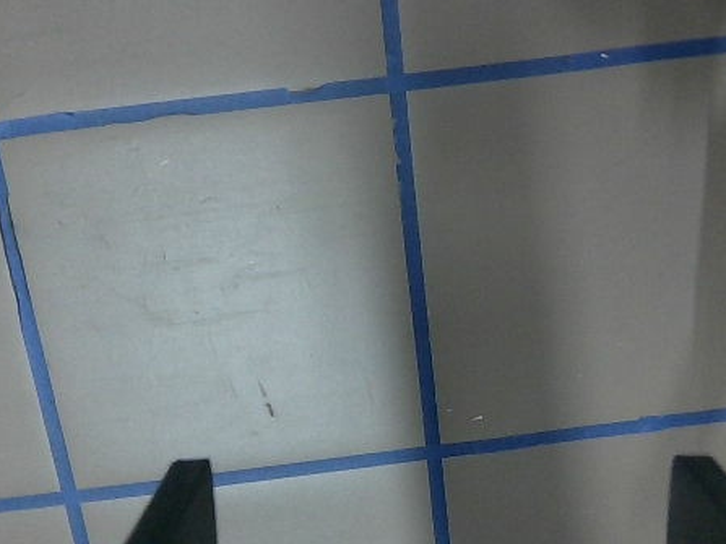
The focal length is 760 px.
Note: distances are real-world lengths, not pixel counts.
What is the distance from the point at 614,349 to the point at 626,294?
0.04 meters

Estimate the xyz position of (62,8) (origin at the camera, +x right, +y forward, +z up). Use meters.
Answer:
(-0.167, 0.431, 0.147)

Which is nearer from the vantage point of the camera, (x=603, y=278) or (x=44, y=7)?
(x=44, y=7)

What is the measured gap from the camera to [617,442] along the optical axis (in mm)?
497

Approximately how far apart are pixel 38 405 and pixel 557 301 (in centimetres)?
33.3

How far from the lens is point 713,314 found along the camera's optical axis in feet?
1.57

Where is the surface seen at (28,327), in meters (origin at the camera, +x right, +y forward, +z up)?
(-0.205, 0.472, -0.034)

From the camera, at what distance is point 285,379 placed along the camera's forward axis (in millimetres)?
482

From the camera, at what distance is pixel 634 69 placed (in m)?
0.44

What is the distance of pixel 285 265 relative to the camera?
1.528 ft

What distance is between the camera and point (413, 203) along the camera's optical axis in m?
0.46

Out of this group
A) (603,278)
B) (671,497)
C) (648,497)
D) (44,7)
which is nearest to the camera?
(671,497)

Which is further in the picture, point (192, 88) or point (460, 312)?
point (460, 312)

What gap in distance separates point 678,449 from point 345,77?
324mm

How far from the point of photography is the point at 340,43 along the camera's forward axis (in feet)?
1.43

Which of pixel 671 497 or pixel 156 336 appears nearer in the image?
pixel 671 497

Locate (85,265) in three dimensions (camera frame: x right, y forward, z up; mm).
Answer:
(-167, 464, 4)

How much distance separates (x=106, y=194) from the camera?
1.490 ft

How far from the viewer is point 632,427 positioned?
49.4cm

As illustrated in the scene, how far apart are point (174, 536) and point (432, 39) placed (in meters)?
0.37

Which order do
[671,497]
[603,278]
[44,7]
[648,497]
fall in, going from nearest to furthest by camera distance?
[671,497]
[44,7]
[603,278]
[648,497]

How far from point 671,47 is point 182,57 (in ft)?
0.93

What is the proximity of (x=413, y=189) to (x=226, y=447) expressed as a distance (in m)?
0.20
